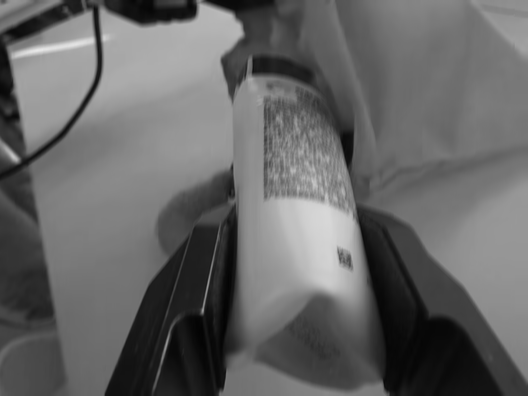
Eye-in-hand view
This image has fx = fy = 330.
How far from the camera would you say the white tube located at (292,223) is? 6.6 centimetres
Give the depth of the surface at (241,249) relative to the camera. 7.0 centimetres
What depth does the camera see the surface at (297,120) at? 9.0 centimetres
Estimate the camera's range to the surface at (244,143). 9.0 centimetres
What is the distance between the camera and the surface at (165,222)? 17.3 centimetres
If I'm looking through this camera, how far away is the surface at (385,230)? 7.0 centimetres
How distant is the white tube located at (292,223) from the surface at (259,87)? 5.3 centimetres
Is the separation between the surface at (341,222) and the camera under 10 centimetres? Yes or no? yes
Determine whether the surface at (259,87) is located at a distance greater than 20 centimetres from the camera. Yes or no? no
